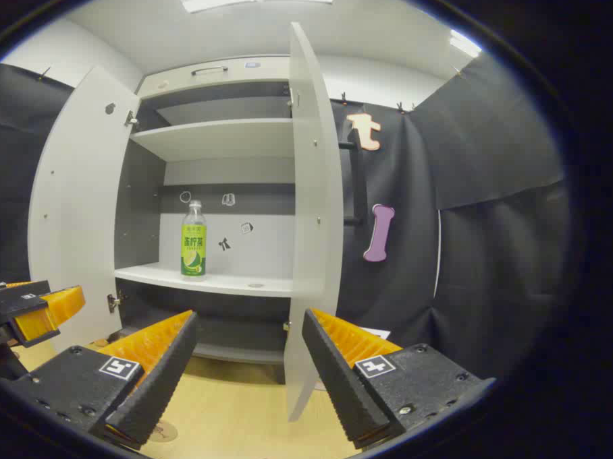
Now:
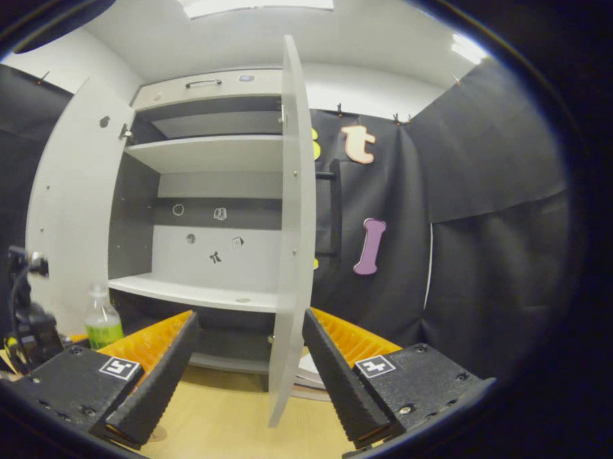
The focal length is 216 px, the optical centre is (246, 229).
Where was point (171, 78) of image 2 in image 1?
[175, 67]
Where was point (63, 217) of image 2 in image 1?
[68, 203]
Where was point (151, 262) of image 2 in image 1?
[158, 251]
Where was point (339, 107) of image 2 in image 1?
[343, 96]
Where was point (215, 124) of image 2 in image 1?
[221, 110]
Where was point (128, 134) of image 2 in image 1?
[134, 121]
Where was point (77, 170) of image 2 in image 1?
[83, 155]
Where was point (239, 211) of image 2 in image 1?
[248, 196]
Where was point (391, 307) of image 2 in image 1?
[401, 295]
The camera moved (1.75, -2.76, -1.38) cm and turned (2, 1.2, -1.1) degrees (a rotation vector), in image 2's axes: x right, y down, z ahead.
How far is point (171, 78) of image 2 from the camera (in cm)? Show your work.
In image 1: (175, 67)
Lens distortion: too large to triangulate
Depth ≈ 51.1 cm
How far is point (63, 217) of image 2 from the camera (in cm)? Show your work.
In image 1: (68, 203)
Lens distortion: too large to triangulate
Depth ≈ 33.2 cm
